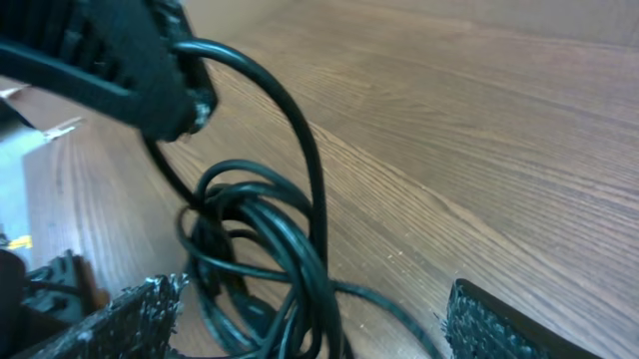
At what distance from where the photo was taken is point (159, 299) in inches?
3.41

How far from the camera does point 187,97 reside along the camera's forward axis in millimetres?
80

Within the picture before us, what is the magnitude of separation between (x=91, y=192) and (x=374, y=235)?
0.466m

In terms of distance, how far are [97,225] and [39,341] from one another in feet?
0.758

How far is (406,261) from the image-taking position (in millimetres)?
316

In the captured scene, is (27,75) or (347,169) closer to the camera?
(27,75)

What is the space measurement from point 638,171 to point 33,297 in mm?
650

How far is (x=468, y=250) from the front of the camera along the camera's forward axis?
0.308 metres

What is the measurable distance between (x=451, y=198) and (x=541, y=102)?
200 millimetres

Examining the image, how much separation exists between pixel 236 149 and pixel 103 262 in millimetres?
233

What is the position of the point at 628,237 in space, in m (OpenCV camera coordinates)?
(0.273, 0.053, 0.282)

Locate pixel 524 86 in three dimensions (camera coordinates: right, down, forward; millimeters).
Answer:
(288, -127, 444)

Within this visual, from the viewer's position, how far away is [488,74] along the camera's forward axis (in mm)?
482

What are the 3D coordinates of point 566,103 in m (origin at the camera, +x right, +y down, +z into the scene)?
(0.316, -0.095, 0.406)

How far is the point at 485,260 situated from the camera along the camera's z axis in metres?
0.298

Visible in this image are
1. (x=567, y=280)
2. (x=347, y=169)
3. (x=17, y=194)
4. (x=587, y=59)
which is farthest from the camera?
(x=17, y=194)

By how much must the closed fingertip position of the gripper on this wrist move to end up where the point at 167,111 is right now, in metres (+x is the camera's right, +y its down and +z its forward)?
(-0.037, -0.052, -0.014)

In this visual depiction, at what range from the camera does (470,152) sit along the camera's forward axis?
0.389 meters

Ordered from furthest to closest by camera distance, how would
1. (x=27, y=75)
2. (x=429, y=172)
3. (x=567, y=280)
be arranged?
(x=429, y=172) > (x=567, y=280) > (x=27, y=75)

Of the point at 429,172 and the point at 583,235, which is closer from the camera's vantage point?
the point at 583,235

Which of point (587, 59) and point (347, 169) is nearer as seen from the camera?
point (347, 169)

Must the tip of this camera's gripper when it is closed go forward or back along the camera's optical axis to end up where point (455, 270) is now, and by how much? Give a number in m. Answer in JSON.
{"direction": "forward", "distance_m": 0.204}

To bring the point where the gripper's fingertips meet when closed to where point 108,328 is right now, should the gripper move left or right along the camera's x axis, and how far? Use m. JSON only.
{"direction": "left", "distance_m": 0.043}

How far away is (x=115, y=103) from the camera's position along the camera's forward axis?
82 millimetres

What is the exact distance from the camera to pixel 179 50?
80mm

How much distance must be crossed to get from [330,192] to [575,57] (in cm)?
40.8

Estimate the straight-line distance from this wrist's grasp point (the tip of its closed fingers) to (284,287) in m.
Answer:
0.248
